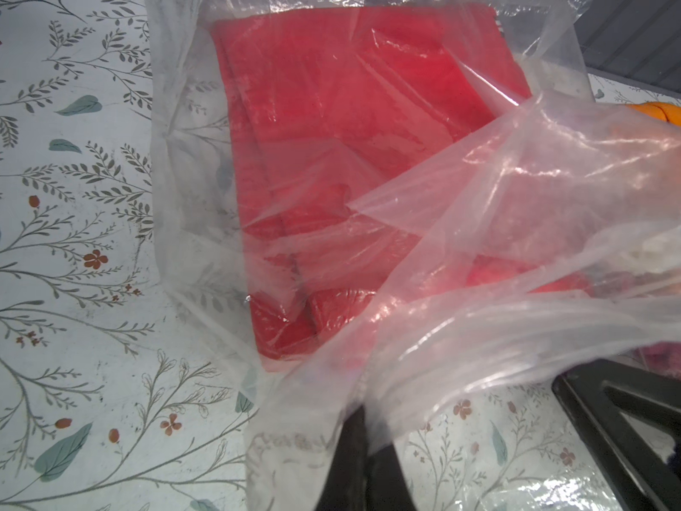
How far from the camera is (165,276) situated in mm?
234

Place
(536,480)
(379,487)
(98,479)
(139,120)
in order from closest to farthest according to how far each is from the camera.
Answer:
(379,487)
(98,479)
(536,480)
(139,120)

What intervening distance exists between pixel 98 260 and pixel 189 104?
15.2 centimetres

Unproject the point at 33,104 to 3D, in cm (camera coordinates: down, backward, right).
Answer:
(-11.9, -26.0, -25.6)

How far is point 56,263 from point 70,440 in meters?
0.114

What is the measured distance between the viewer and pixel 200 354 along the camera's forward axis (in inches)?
8.73

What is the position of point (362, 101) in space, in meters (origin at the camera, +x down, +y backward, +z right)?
(-0.100, -0.197, 0.016)

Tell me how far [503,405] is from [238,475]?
21.6 centimetres

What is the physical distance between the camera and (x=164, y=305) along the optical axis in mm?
228

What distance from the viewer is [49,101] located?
0.863ft

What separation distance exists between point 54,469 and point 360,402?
0.741ft

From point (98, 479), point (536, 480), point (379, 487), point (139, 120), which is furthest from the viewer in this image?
point (139, 120)

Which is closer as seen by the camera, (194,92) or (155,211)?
(155,211)

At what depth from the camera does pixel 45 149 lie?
9.86 inches

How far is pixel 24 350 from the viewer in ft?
0.683

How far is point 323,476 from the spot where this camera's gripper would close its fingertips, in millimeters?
134

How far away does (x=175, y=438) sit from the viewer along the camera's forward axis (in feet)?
0.672

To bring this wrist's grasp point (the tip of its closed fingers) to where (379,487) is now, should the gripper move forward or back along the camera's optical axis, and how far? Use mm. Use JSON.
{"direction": "back", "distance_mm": 33}

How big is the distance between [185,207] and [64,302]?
0.331 ft

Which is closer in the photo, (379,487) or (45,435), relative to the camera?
(379,487)

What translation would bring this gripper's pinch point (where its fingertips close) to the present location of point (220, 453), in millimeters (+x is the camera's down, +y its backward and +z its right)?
(79, -111, -90)

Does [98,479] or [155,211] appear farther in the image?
[155,211]

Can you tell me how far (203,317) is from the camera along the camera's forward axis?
22.9cm

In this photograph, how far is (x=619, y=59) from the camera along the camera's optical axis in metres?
0.425

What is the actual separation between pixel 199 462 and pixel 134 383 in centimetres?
6.8

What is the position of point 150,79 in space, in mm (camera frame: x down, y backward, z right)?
(-156, -284, -178)

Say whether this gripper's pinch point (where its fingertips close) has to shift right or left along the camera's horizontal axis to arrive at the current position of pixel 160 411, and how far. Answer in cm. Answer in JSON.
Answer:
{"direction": "left", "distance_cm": 13.1}
